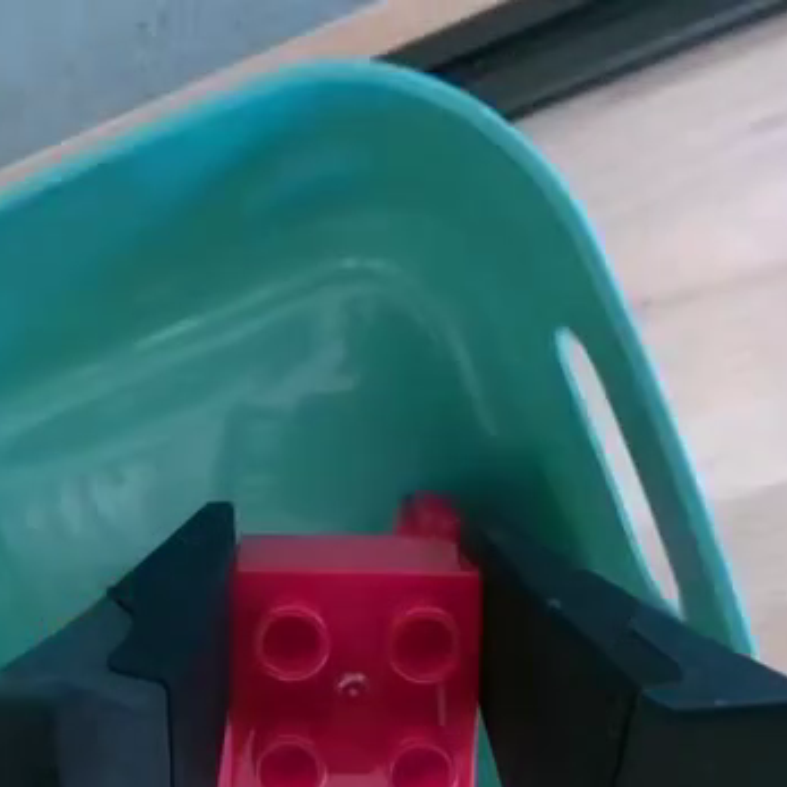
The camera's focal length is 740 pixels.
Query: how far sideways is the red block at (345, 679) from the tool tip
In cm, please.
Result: Left 0.3 cm
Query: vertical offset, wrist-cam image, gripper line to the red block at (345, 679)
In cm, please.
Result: Down 0.4 cm
